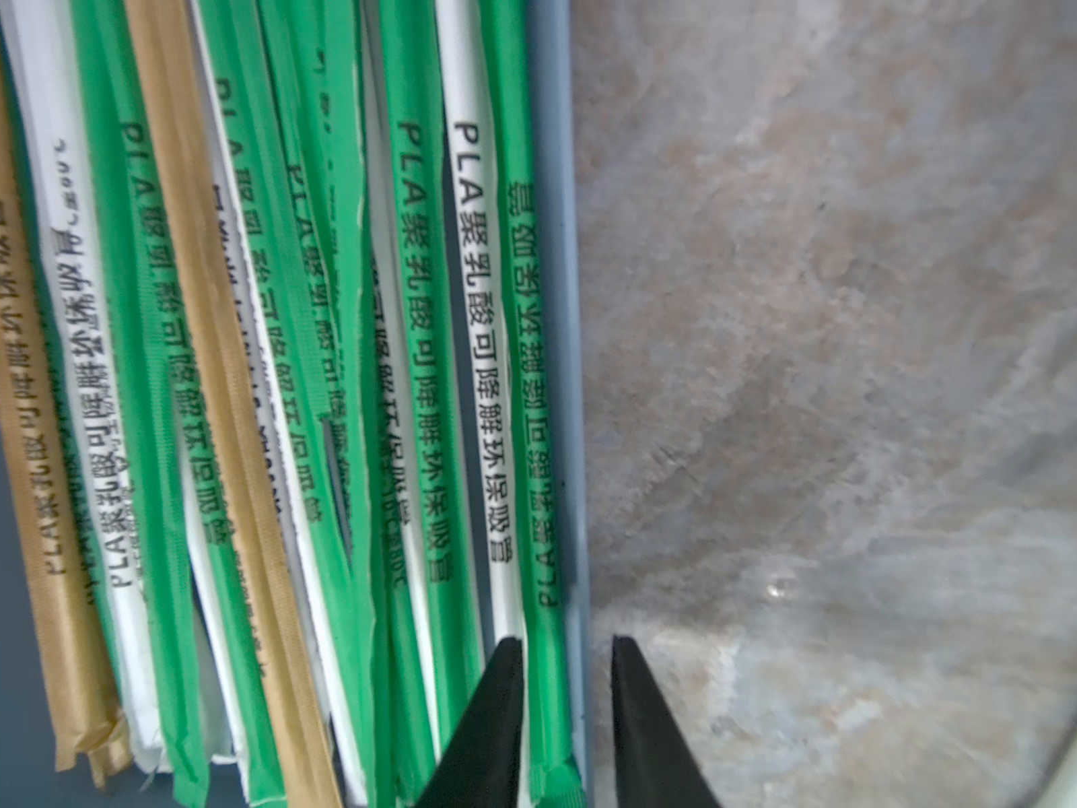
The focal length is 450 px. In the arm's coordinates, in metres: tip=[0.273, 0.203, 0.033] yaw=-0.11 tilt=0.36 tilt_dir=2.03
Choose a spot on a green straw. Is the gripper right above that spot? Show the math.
Green straw: at (552, 769)
Going straight down, the gripper lands at: (604, 605)
Error right in the image: about -0.013 m
Error up in the image: about -0.041 m
Image right, in the arm's axes = (cos(yaw), sin(yaw)) = (cos(-0.11), sin(-0.11)) = (0.994, -0.110)
Image up, in the arm's axes = (-sin(yaw), cos(yaw)) = (0.110, 0.994)
Move = error right * image right + error up * image up = -0.013 * (0.994, -0.110) + (-0.041) * (0.110, 0.994) = (-0.017, -0.039) m
Target = tip + move = (0.273, 0.203) + (-0.017, -0.039) = (0.256, 0.164) m
Length of the move = sqrt((-0.017)^2 + (-0.039)^2) = 0.043 m
Lined up (within 0.02 m)? 0.043 >= 0.02, so no
